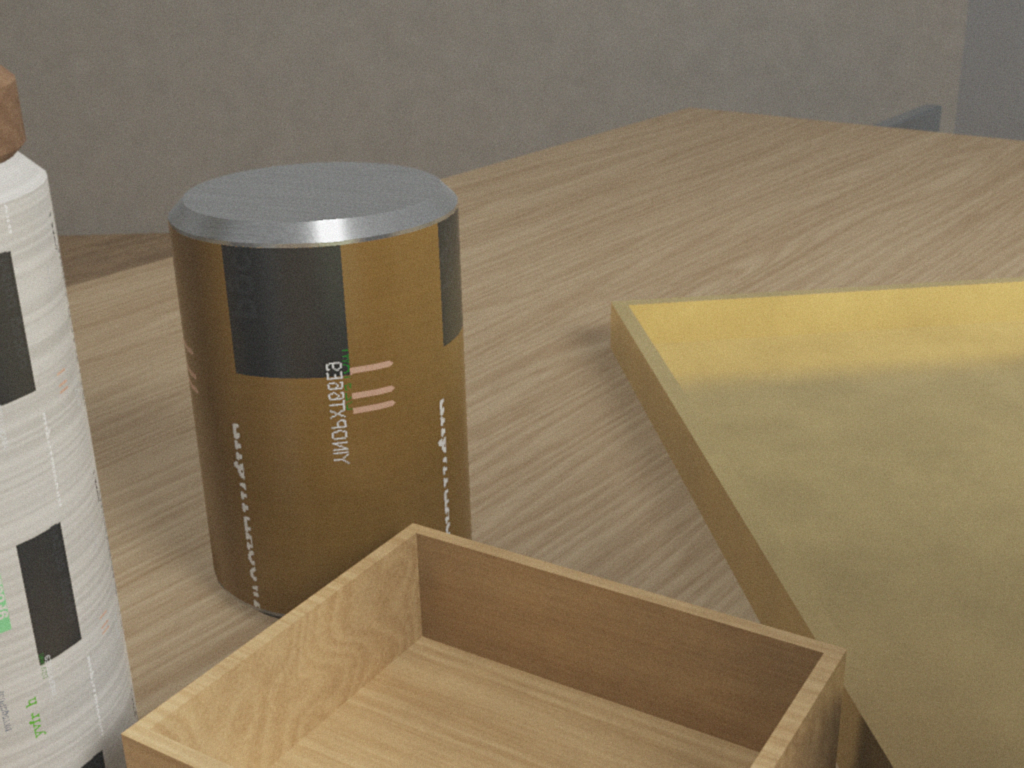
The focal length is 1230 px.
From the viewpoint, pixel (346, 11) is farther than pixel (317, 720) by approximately 2.781 metres.
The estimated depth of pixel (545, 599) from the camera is 0.290 metres.
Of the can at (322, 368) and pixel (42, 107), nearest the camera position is the can at (322, 368).
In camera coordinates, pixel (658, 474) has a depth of 0.406 metres.
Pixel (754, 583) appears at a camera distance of 0.327 metres.
